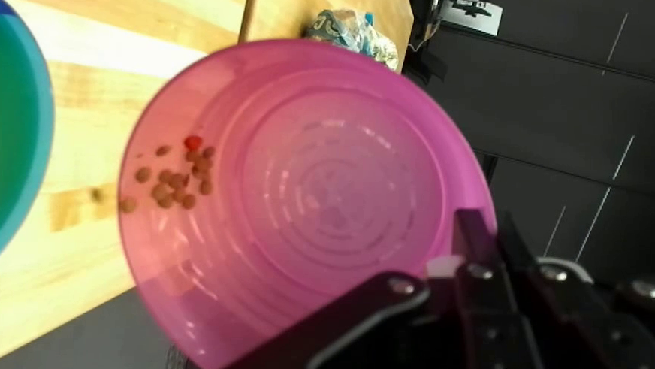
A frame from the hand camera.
Query: Could you check which is nearer to the camera, point [632, 241] or point [74, 127]?
A) point [632, 241] B) point [74, 127]
Result: B
Query: Tell me the distance between point [74, 127] and point [311, 163].
A) 12 centimeters B) 21 centimeters C) 7 centimeters D) 4 centimeters
Result: B
Query: Guess how far point [490, 40] is from the lens.
A) 1044 centimeters B) 510 centimeters
Result: B
Query: How far is point [445, 195] from me, looking through this camera?
A) 18 centimeters B) 56 centimeters C) 10 centimeters D) 32 centimeters
Result: A
